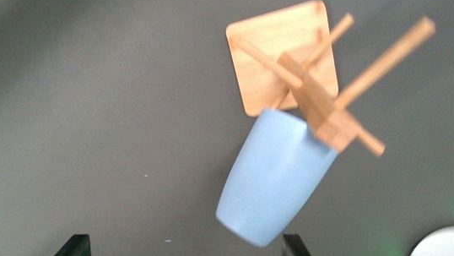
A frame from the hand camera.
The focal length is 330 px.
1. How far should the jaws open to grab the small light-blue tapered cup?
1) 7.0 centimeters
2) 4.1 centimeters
1
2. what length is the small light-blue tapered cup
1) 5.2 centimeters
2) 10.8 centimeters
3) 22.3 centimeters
2
